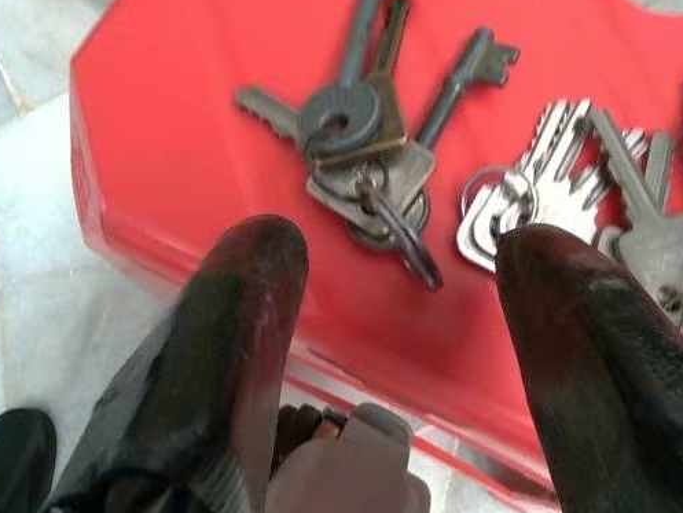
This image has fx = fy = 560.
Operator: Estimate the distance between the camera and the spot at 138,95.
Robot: 135 mm
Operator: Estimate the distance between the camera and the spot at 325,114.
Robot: 121 mm
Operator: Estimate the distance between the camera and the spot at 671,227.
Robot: 114 mm
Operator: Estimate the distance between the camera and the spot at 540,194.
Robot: 122 mm
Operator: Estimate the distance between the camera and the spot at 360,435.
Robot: 275 mm
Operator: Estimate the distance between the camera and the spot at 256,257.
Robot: 88 mm
